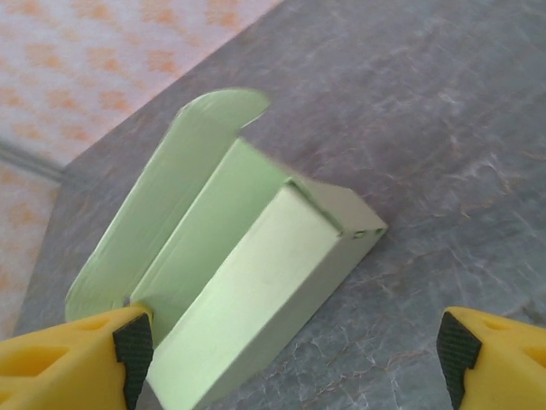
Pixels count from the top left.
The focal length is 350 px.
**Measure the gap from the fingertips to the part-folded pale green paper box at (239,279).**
It's 3.7 inches.

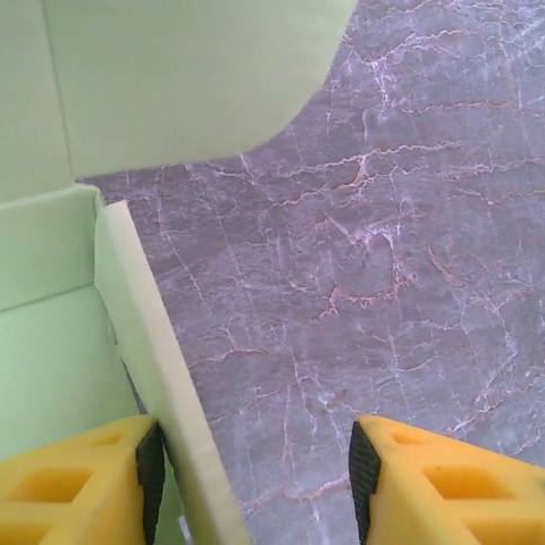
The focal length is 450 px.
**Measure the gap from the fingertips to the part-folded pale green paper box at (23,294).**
It's 2.6 inches.

